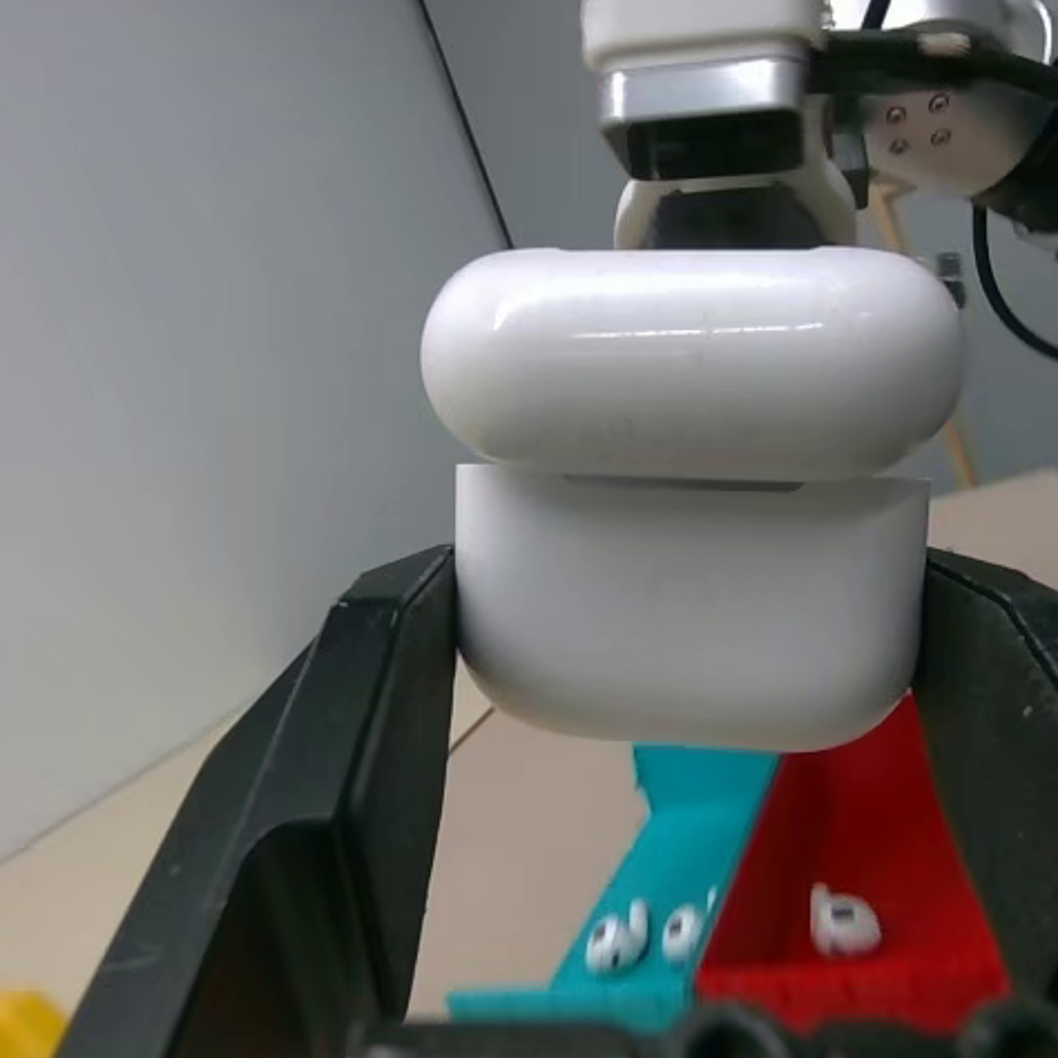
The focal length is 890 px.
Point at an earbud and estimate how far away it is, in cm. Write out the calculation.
Location: (842, 918)
Edges: (811, 919), (876, 919)
Size in pixels = 876 - 811 = 65 px
True size ≈ 1.7 cm
Depth = focal length · true size / size in pixels = 890 · 1.7 / 65 = 23.3 cm
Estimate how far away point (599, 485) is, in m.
0.089
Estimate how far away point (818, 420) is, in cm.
7.5
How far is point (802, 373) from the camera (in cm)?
7.4
